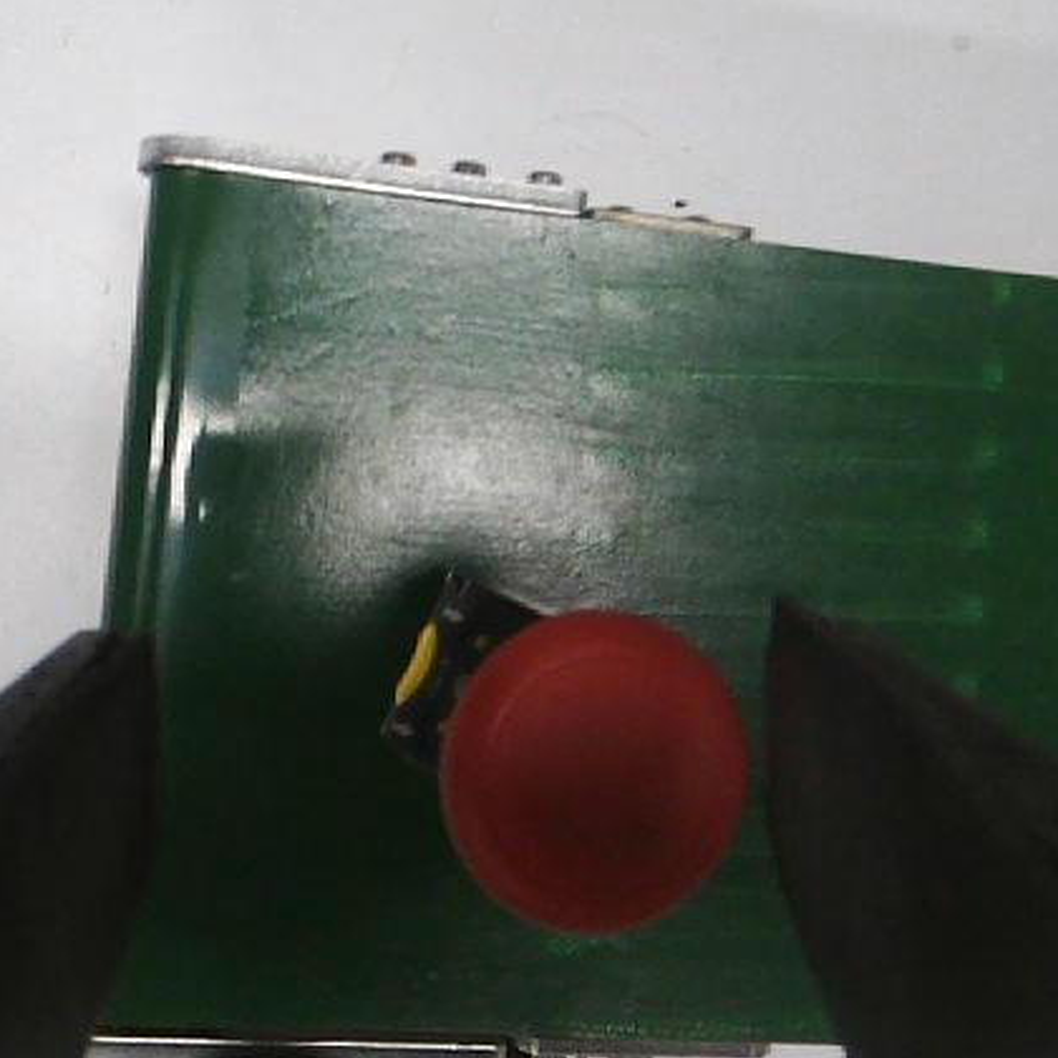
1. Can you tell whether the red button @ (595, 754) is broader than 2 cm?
yep
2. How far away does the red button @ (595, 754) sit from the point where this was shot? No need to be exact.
15 cm
